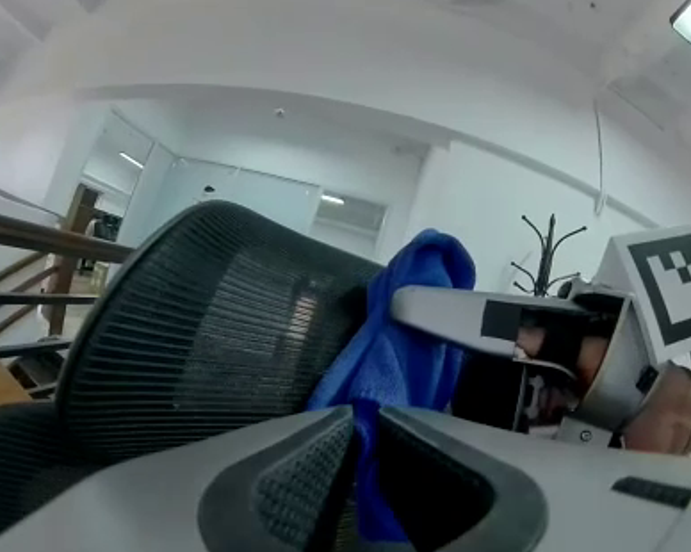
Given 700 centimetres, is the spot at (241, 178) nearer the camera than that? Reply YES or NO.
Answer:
YES.
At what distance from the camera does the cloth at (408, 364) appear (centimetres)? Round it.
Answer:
14 centimetres.
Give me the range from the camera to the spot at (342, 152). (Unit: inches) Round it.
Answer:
126 inches.
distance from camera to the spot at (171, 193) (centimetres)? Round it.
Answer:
356 centimetres.
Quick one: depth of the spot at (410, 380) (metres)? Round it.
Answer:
0.14 metres.
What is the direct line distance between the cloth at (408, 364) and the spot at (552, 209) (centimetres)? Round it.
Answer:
169 centimetres.
